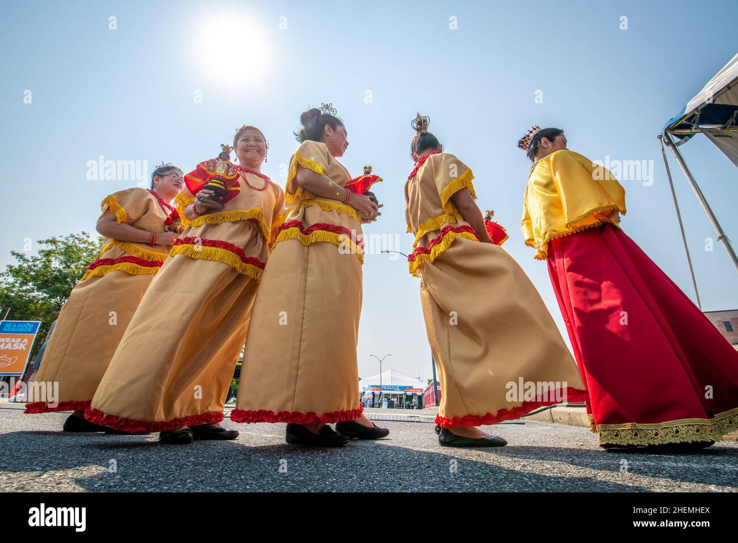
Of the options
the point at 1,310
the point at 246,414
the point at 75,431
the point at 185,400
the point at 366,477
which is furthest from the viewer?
the point at 1,310

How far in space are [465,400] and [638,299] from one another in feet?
3.78

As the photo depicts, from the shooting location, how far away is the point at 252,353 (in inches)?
82.7

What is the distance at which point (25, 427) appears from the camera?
2965mm

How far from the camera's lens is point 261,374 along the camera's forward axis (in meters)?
2.01

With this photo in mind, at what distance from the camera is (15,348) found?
1366 cm

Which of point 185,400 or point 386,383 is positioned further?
point 386,383

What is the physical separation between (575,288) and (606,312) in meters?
0.23

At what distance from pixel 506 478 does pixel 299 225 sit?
1.79m

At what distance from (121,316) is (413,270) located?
2413mm

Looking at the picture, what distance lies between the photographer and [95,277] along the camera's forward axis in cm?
322

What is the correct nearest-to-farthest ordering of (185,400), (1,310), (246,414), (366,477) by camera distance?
(366,477), (246,414), (185,400), (1,310)

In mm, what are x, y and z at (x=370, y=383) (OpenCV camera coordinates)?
(121, 9516, 32281)

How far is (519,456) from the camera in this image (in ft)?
5.76

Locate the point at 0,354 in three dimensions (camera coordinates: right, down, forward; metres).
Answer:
(-12.85, 2.90, 13.19)

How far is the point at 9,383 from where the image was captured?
52.0 feet

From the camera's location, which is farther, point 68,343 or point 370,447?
point 68,343

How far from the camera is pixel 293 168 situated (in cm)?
257

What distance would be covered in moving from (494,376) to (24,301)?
34.2 meters

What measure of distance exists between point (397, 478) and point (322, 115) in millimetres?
2647

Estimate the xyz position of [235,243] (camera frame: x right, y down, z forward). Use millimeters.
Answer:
(-865, -182, 2449)

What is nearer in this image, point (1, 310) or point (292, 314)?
point (292, 314)

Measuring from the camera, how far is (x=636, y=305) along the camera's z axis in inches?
84.6
